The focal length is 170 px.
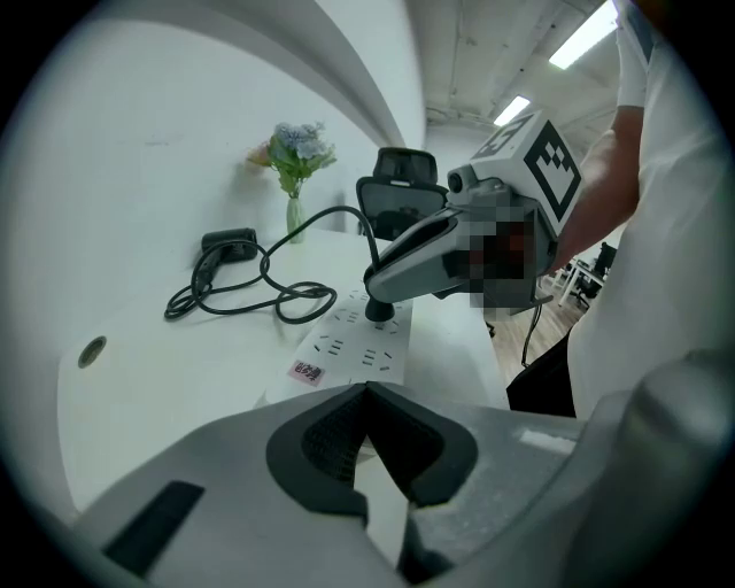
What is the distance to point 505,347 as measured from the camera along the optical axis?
122.8 centimetres

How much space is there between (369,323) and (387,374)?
0.060 metres

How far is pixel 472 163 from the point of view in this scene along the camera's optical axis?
110mm

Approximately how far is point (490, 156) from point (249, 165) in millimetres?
575

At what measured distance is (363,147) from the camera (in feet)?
3.308

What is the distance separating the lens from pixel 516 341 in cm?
129.4

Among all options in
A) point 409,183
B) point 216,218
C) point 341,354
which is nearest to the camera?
point 341,354

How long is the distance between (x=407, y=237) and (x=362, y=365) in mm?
120

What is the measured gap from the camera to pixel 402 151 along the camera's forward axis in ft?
2.335

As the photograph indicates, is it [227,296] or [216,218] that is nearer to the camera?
[227,296]

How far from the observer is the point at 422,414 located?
64 millimetres

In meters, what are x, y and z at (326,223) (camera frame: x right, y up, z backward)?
(-0.213, 0.371, -0.862)

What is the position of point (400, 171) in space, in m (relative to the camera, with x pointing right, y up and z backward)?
(0.170, 0.637, -0.787)

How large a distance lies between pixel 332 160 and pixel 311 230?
1.008 feet

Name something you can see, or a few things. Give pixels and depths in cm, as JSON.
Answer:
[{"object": "strip", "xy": [337, 347], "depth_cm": 14.4}]

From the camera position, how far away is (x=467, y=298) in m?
0.297

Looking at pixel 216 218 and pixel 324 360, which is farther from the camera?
pixel 216 218

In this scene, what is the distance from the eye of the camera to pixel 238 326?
188 mm
